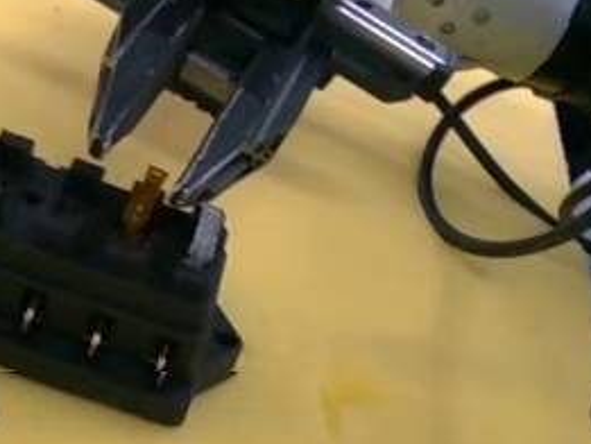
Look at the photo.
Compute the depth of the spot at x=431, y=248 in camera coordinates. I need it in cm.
About 31.9 cm
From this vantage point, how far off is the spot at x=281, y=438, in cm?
About 21.1 cm
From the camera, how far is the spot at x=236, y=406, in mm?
About 214 mm
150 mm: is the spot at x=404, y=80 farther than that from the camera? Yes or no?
Yes
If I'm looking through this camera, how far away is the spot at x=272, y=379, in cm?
About 22.7 cm
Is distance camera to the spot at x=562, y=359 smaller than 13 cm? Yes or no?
No
